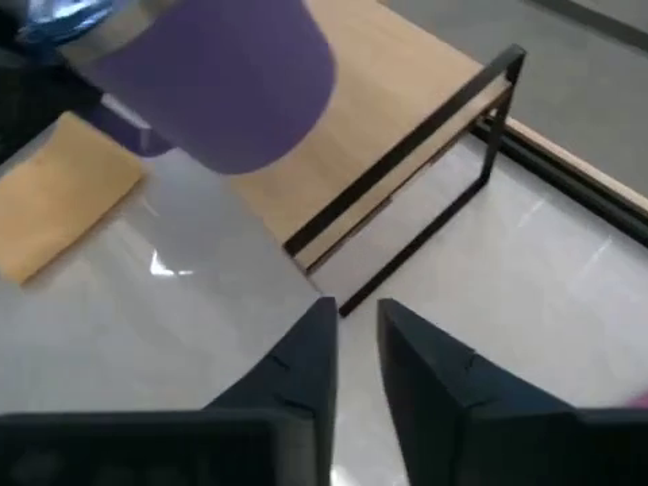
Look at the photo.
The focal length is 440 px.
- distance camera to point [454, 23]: 1680 mm.
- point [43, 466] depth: 34 mm.
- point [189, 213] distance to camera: 506 mm.
